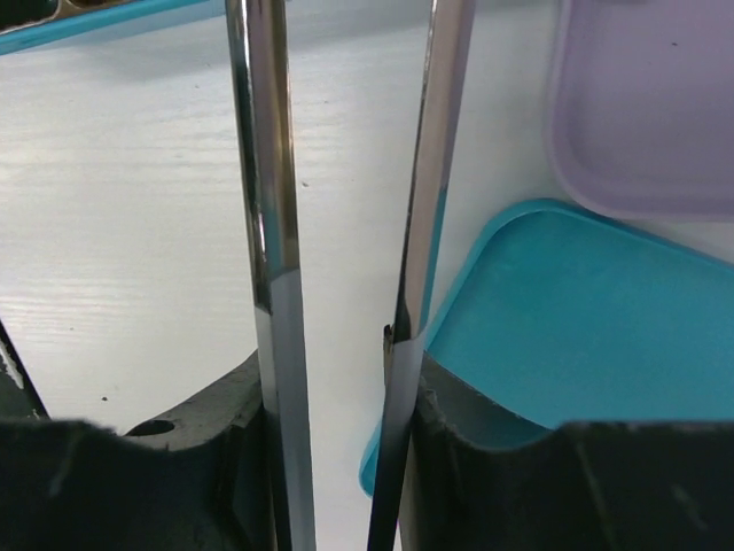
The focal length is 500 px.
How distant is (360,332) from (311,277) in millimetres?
35

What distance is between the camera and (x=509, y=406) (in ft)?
0.782

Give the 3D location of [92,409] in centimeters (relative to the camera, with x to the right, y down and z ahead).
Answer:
(-15.6, 7.6, 27.2)

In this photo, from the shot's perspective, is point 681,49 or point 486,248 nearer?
point 681,49

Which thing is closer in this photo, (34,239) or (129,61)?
(129,61)

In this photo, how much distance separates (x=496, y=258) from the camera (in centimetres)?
20.1

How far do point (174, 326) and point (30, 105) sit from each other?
112mm

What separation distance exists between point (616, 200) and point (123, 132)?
0.622ft

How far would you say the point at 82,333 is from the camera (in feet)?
0.807

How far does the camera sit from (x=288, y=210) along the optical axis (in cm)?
7.1

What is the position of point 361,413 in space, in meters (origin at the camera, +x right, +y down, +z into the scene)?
(-0.003, 0.071, 0.253)

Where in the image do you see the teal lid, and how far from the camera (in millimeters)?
(641,333), 212 millimeters

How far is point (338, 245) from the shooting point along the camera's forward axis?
207 mm

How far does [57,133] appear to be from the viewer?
0.640 feet

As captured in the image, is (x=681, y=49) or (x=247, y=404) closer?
(x=247, y=404)

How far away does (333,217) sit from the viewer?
0.662ft

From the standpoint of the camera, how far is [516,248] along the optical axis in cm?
19.8
